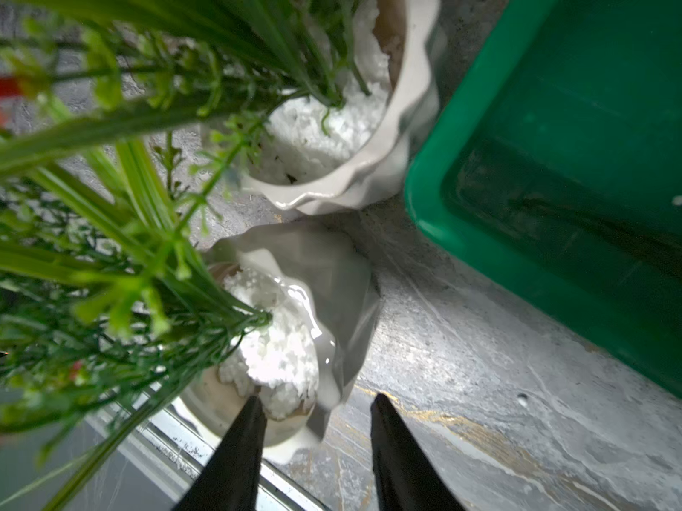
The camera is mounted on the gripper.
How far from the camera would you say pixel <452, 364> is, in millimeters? 165 millimeters
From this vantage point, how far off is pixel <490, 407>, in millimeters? 162 millimeters
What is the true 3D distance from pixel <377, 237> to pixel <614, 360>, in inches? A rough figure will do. 5 inches
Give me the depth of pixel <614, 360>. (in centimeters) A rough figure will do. 15 centimeters
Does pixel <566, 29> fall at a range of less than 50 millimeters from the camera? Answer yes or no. no
